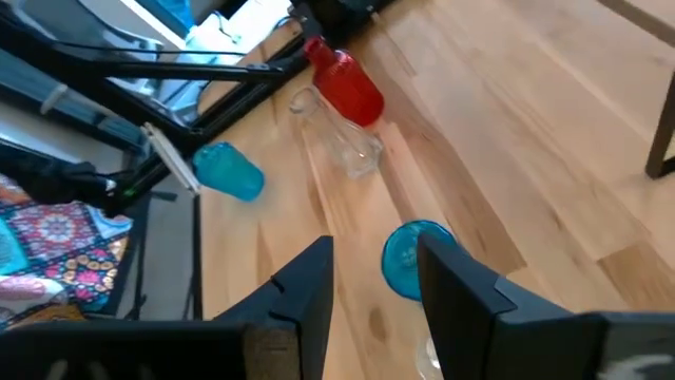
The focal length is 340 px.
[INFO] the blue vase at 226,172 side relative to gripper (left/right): Left
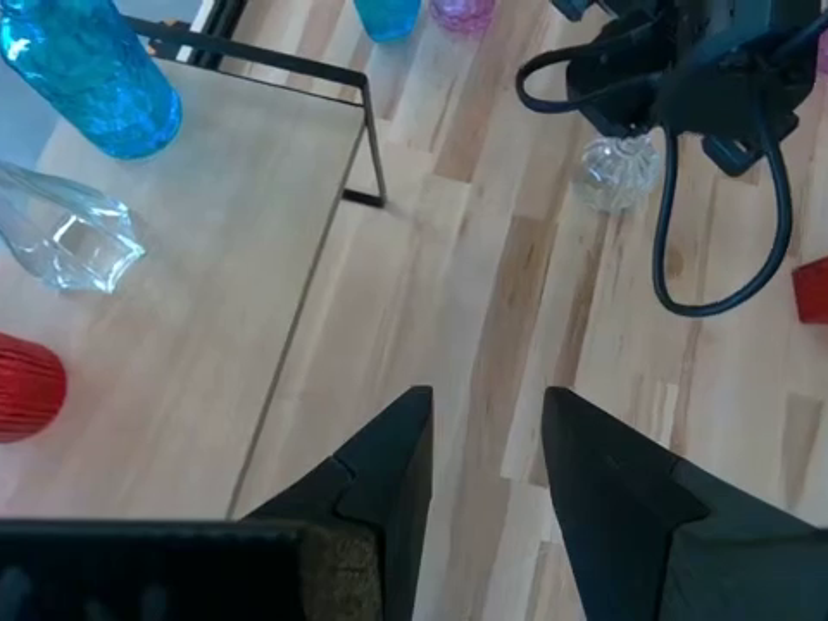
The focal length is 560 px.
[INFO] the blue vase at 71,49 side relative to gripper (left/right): Left
